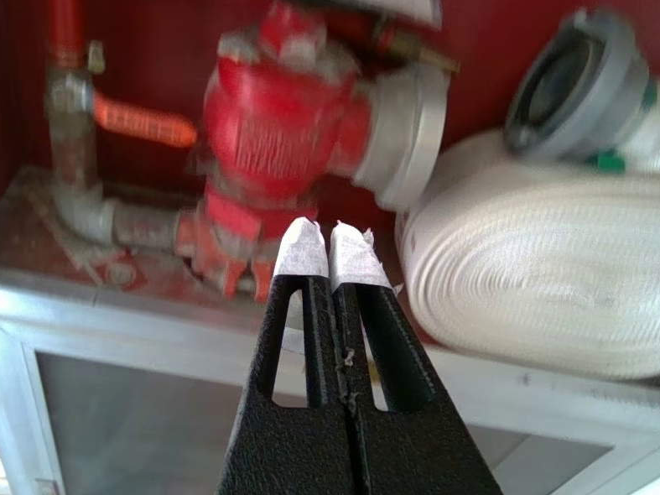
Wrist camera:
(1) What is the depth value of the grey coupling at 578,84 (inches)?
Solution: Maybe 14.7 in.
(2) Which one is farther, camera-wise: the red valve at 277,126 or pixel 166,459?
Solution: I'd go with pixel 166,459.
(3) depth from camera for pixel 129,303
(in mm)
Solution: 427 mm from the camera.
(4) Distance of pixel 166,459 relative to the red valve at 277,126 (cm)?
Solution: 42.6 cm
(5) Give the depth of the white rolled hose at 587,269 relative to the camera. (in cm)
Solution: Close to 43.3 cm.
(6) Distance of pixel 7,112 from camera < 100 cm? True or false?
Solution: True.
